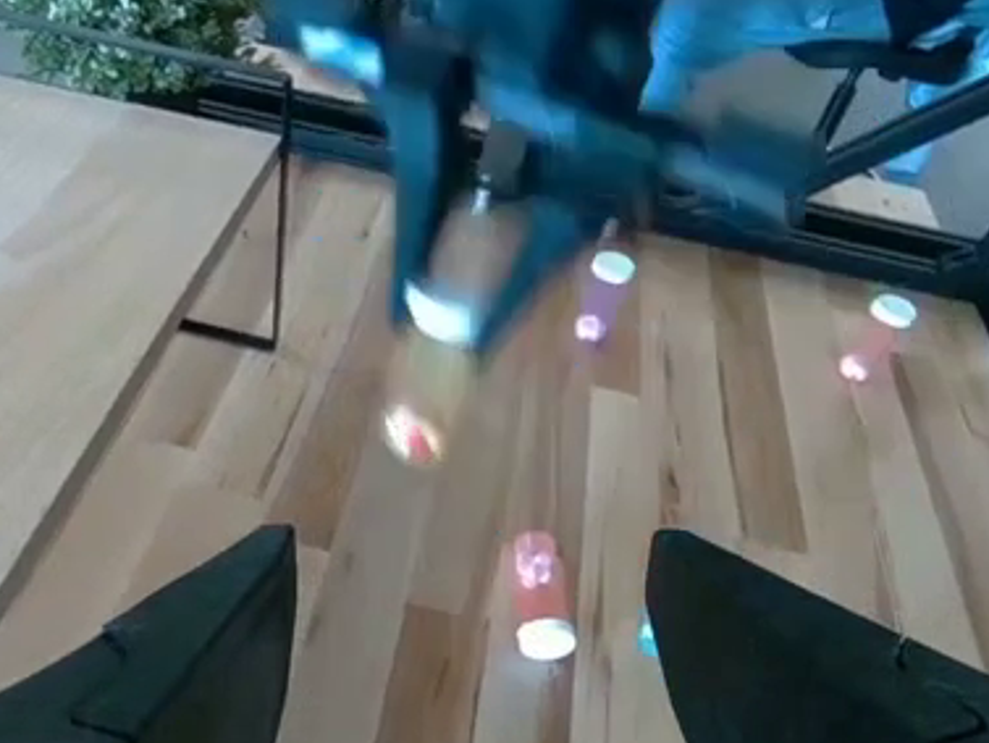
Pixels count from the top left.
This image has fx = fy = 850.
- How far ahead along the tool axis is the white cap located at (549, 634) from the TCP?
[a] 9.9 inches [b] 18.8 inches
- [a]
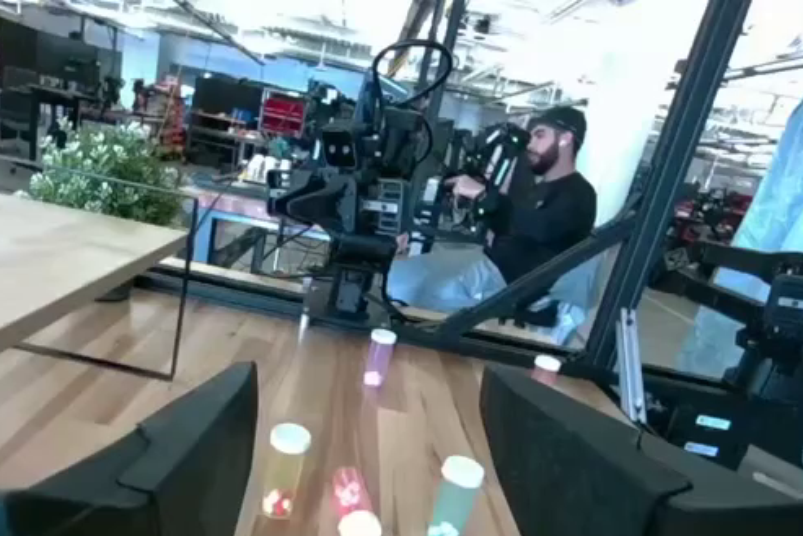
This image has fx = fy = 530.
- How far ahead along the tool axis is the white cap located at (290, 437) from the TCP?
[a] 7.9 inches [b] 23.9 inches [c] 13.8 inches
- [a]
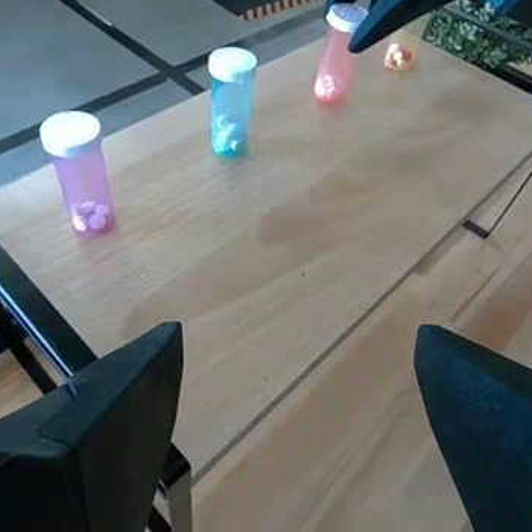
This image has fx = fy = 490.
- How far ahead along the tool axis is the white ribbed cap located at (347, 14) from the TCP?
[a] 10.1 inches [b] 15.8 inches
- [a]
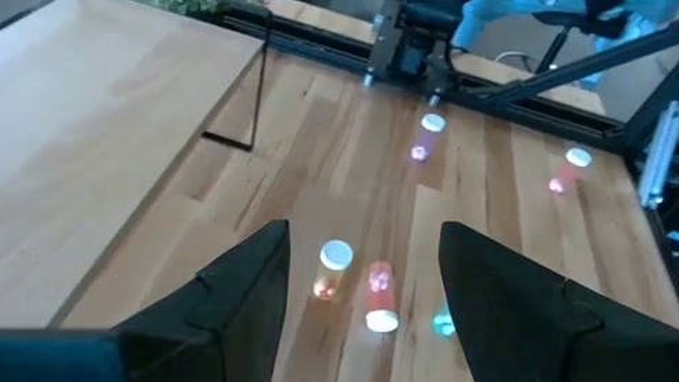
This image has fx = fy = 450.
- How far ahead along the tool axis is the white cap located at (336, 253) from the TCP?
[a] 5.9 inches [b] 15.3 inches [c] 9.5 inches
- [c]
